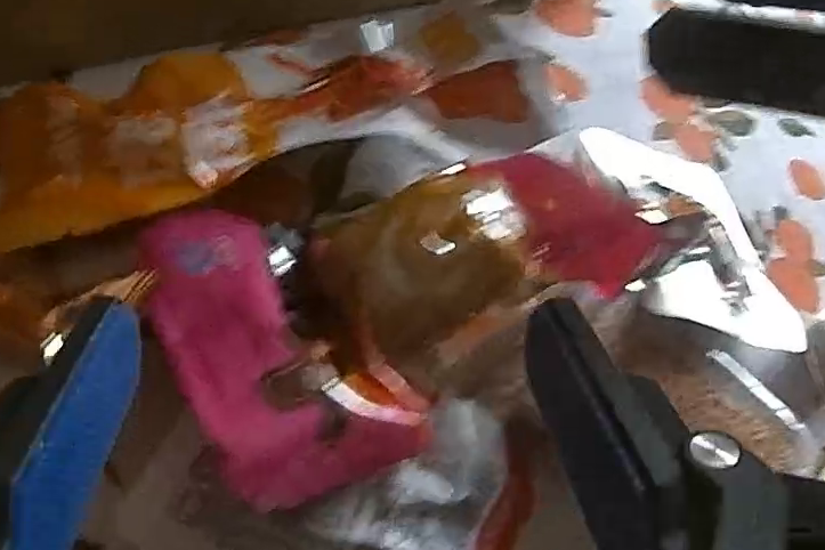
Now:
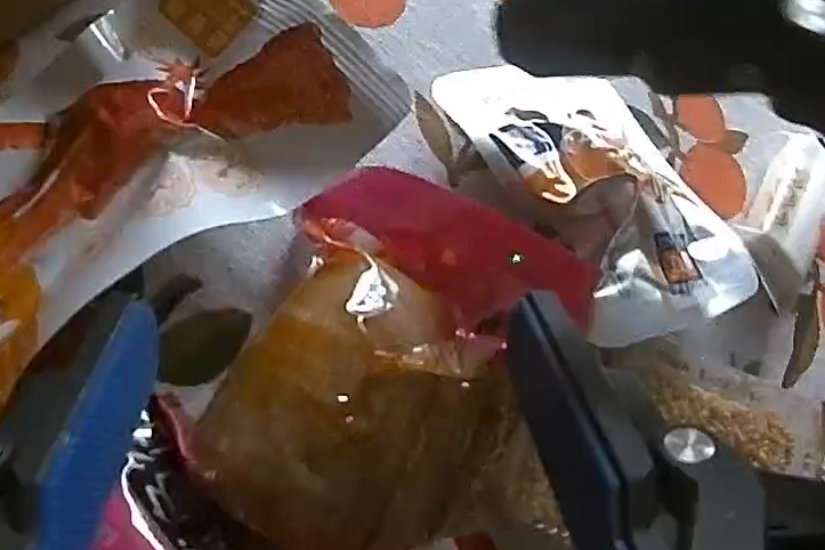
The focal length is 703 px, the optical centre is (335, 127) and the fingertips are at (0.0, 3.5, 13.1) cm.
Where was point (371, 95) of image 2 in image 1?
[542, 117]
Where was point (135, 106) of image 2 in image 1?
[385, 70]
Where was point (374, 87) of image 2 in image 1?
[546, 116]
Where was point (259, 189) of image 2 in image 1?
[454, 147]
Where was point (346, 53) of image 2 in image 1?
[535, 89]
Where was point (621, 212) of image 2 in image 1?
[705, 237]
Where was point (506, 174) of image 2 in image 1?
[616, 191]
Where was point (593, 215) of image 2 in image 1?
[674, 236]
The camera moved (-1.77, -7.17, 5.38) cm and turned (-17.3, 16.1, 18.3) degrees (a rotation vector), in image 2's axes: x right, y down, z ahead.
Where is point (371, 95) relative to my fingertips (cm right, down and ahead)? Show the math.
Match in image 1: (542, 117)
Lens distortion: small
With the camera's turn undone = (542, 117) rotated by (17.3, -16.1, -18.3) degrees = (298, -132)
Shift in y = -132 − 95 = -227 px
Pixels from centre = -132 − 127 = -259 px
Depth = (focal length × move down − pixels from centre × move ahead) ÷ shift = (703 × (-7.17) − (-259) × 5.38) ÷ (-227) = (-5040.51 − (-1393.42)) ÷ (-227) = -3647.09 ÷ (-227) = 16.1 cm
Right of the camera = (x − centre x) × depth ÷ focal length = (371 − 335) × 16.1 ÷ 703 = 0.8 cm
Down from the camera = (y − centre y) × depth ÷ focal length = (95 − 127) × 16.1 ÷ 703 = -0.7 cm
From the fingertips = (right, down, depth) − fingertips = (0.8, -0.7, 16.1) − (0.0, 3.5, 13.1) = (0.8, -4.2, 3.0) cm
If I closed now, would that point be between the fingertips? no
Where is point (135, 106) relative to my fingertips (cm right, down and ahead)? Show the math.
Match in image 1: (385, 70)
Lens distortion: small
With the camera's turn undone = (385, 70) rotated by (17.3, -16.1, -18.3) degrees = (124, -139)
Shift in y = -139 − 106 = -245 px
Pixels from centre = -139 − 127 = -266 px
Depth = (focal length × move down − pixels from centre × move ahead) ÷ shift = (703 × (-7.17) − (-266) × 5.38) ÷ (-245) = (-5040.51 − (-1431.08)) ÷ (-245) = -3609.43 ÷ (-245) = 14.7 cm
Right of the camera = (x − centre x) × depth ÷ focal length = (135 − 335) × 14.7 ÷ 703 = -4.2 cm
Down from the camera = (y − centre y) × depth ÷ focal length = (106 − 127) × 14.7 ÷ 703 = -0.4 cm
From the fingertips = (right, down, depth) − fingertips = (-4.2, -0.4, 14.7) − (0.0, 3.5, 13.1) = (-4.2, -3.9, 1.6) cm
If I closed now, would that point be between the fingertips? no
